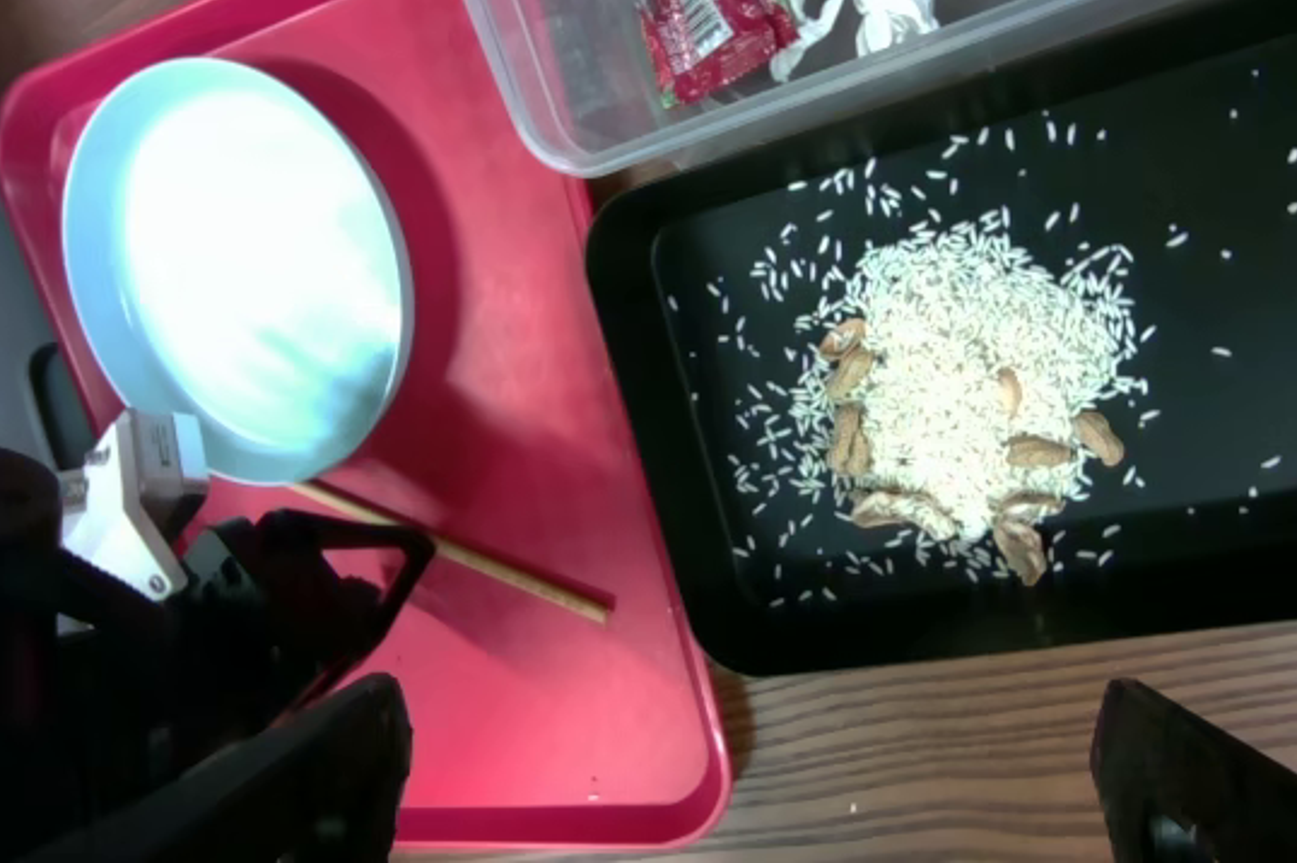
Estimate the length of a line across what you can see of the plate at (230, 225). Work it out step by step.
Actual size ≈ 17.8 cm
Edges: (88, 123), (379, 414)
Size in the image = sqrt((379 - 88)^2 + (414 - 123)^2) = 412 px
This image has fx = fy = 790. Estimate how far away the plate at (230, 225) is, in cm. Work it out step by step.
Distance from the camera = focal length * actual size / size in the image = 790 * 17.8 / 412 = 34.1 cm
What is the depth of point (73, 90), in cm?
35.6
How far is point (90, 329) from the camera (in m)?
0.363
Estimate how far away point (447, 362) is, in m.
0.346
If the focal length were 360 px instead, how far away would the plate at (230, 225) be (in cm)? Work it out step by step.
Distance from the camera = focal length * actual size / size in the image = 360 * 17.8 / 412 = 15.6 cm
